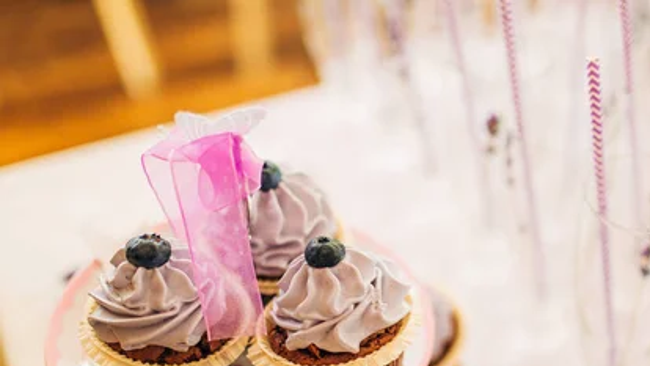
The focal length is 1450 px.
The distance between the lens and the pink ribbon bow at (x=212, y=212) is 65.0 centimetres.
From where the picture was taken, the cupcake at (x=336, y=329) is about 66.7 centimetres away.
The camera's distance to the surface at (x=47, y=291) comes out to 90.2 centimetres.
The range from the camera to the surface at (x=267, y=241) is 71.9 centimetres.
